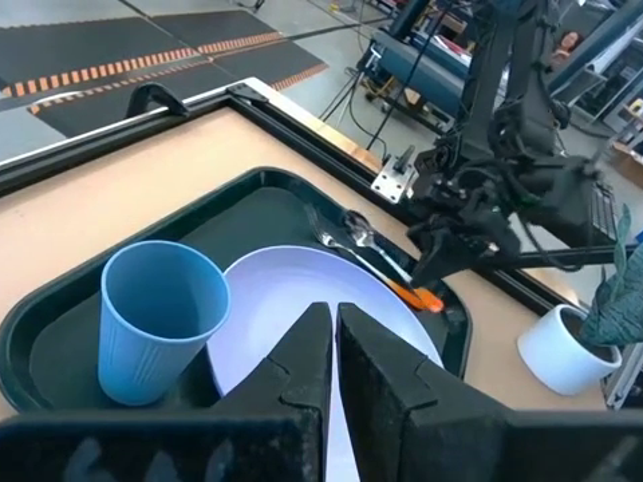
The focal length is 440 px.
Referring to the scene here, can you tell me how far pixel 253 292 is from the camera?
455 mm

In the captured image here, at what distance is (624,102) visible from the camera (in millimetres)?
4694

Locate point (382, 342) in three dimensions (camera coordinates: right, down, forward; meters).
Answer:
(0.011, 0.019, 0.082)

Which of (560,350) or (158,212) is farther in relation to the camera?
(560,350)

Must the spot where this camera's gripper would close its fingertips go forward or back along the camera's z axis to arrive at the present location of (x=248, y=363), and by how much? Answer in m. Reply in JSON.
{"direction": "forward", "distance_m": 0.285}

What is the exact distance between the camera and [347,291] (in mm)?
515

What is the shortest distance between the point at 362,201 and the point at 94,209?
447 millimetres

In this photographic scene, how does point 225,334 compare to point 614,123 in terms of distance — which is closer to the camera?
point 225,334

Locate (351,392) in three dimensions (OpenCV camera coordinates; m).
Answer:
(0.006, 0.030, 0.087)

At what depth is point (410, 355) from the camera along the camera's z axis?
0.076m

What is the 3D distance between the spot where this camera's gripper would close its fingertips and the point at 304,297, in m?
0.386

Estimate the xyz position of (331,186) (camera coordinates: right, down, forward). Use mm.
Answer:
(16, -94, 759)

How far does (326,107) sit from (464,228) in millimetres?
3254

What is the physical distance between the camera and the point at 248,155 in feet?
2.315

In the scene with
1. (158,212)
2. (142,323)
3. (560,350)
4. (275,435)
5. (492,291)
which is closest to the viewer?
(275,435)

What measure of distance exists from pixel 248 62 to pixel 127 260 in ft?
12.098

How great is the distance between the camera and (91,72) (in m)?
2.436

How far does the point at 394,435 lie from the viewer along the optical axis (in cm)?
6.3

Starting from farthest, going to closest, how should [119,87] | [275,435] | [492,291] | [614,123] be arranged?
[614,123]
[119,87]
[492,291]
[275,435]

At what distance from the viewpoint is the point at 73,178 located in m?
0.480

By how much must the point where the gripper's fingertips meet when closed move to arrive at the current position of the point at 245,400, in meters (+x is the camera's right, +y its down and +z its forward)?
(-0.014, 0.002, -0.050)

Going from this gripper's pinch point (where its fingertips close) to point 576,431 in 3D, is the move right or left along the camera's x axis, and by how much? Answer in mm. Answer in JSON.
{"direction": "right", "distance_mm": 17}

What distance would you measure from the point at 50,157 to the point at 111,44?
284.4 cm

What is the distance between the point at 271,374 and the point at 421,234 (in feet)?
1.757

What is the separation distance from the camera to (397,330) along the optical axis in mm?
502

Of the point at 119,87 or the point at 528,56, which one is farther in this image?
the point at 119,87

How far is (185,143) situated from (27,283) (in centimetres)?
34.0
